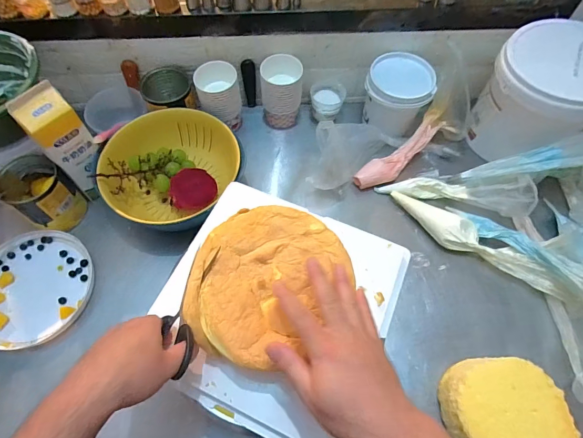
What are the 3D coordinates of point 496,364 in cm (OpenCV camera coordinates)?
(28.1, 19.9, 49.8)

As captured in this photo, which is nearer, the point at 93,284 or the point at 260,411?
the point at 260,411

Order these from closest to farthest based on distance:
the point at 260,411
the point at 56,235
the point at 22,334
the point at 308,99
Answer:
the point at 260,411
the point at 22,334
the point at 56,235
the point at 308,99

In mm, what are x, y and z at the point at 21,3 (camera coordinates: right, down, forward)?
(-464, -369, 588)

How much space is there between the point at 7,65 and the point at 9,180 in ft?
0.789

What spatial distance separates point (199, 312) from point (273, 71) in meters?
0.493

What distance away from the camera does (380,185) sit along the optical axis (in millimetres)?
719

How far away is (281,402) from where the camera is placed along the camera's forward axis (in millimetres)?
403

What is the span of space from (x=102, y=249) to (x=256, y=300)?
0.384m

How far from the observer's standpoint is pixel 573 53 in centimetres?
60.3

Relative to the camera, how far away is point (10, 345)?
1.777ft

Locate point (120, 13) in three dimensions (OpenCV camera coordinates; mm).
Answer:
(-302, -361, 610)

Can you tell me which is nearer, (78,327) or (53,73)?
(78,327)

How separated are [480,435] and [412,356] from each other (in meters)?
0.130

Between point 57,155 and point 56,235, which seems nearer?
point 57,155

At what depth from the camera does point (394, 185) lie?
27.97 inches

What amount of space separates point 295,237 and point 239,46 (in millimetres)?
447

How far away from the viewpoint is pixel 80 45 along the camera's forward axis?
2.187ft

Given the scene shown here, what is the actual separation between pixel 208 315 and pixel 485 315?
49.3 cm

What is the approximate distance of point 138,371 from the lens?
0.975 feet

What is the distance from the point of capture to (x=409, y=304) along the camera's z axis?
1.996ft

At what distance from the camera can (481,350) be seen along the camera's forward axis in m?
0.601

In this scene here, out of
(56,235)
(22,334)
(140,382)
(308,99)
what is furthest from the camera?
(308,99)
